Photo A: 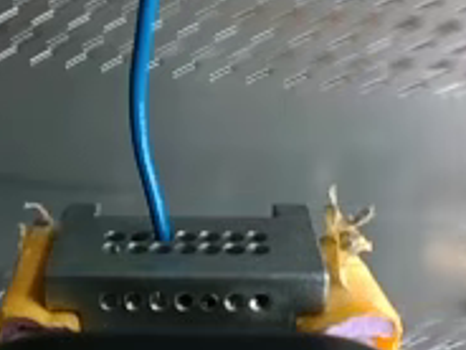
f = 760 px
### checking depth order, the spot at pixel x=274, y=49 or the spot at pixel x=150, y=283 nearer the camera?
The spot at pixel x=150, y=283, I think.

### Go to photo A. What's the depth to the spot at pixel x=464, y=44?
About 0.399 m.

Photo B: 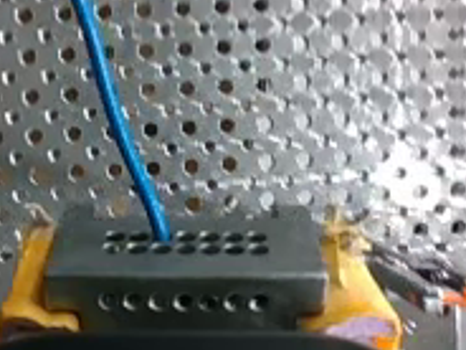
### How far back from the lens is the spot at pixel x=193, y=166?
0.398 m from the camera.

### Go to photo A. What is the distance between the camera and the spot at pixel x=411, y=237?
Around 0.420 m.

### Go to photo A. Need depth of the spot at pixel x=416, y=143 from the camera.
0.410 m.

